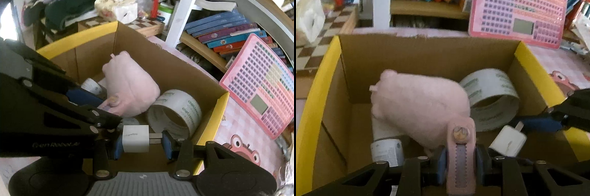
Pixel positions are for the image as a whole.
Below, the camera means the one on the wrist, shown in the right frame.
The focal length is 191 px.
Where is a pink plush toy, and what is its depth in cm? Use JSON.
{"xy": [421, 103], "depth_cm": 17.7}
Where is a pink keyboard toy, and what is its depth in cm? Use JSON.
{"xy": [518, 4], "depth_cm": 44.7}
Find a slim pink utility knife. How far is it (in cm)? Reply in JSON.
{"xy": [461, 152], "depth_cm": 13.3}
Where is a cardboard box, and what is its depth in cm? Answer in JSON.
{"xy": [421, 55], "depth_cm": 21.6}
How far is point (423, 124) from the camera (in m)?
0.18
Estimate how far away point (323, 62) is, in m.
0.14
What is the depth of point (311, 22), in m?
0.23
